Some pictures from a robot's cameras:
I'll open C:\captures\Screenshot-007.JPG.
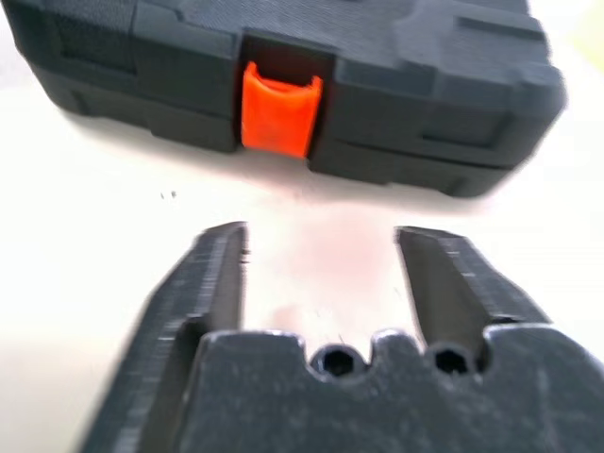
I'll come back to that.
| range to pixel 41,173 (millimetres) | 159 |
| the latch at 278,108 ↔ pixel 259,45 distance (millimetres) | 23 |
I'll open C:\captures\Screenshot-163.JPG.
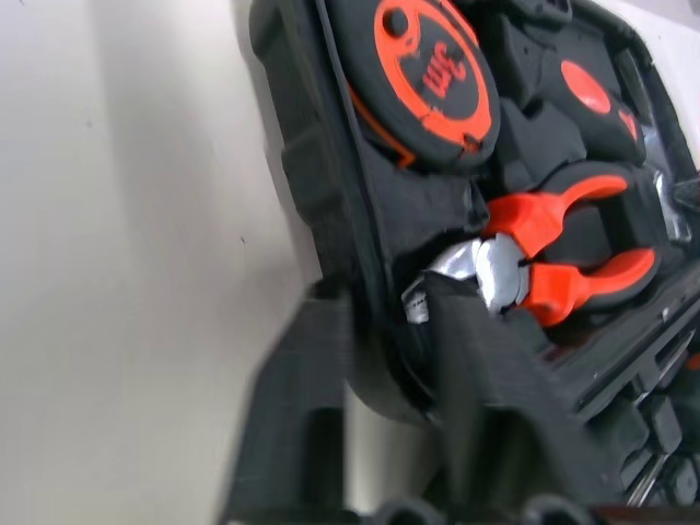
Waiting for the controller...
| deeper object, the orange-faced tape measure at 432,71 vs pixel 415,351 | orange-faced tape measure at 432,71 |
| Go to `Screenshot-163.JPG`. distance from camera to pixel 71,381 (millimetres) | 83 |
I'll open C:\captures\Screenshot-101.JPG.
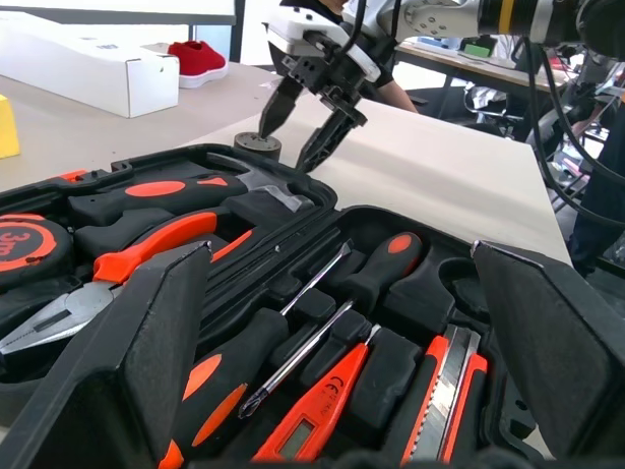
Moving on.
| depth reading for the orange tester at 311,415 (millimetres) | 150 |
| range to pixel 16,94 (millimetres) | 449 |
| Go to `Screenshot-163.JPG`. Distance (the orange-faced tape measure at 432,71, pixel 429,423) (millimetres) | 91 |
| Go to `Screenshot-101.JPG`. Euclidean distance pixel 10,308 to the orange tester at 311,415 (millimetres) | 130 |
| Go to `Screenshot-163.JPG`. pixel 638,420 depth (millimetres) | 150 |
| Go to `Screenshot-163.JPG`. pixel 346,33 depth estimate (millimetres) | 101 |
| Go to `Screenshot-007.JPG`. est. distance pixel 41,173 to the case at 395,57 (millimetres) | 153 |
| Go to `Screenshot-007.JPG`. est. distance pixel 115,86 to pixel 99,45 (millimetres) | 15 |
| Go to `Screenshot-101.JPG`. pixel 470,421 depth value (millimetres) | 165 |
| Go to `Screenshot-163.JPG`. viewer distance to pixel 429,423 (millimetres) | 98 |
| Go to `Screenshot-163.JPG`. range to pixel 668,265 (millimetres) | 189 |
